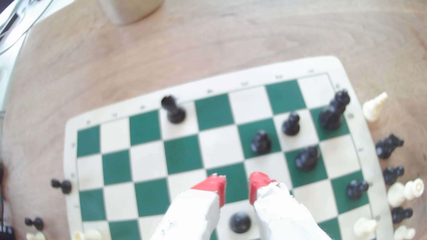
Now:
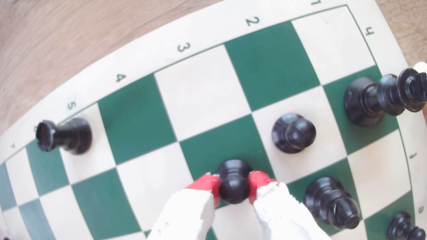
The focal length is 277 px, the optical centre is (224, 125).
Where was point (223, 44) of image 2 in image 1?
[263, 86]
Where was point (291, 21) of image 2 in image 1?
[297, 78]
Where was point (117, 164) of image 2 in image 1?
[199, 131]
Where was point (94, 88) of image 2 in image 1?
[192, 93]
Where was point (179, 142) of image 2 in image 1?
[236, 124]
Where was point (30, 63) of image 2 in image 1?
[142, 71]
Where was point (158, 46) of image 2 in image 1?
[232, 81]
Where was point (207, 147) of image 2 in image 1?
[250, 128]
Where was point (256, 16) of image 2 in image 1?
[280, 74]
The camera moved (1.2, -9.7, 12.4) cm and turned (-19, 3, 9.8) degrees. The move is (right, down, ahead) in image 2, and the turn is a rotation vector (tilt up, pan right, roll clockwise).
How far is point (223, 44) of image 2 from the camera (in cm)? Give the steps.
Same point in image 1: (263, 86)
Lens distortion: small
With the camera's turn undone = (263, 86) rotated by (19, -3, -9.8) degrees = (235, -21)
Shift in y = -21 - 44 = -65 px
Pixels from centre = -21 - 125 = -146 px
Depth = (focal length * move down - pixels from centre * move ahead) / shift = (277 * (-9.7) - (-146) * 12.4) / (-65) = (-2686.9 - (-1810.4)) / (-65) = -876.5 / (-65) = 13.5 cm
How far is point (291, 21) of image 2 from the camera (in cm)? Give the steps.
Same point in image 1: (297, 78)
Lens distortion: too large to triangulate
Depth by eye ~ 12.9 cm
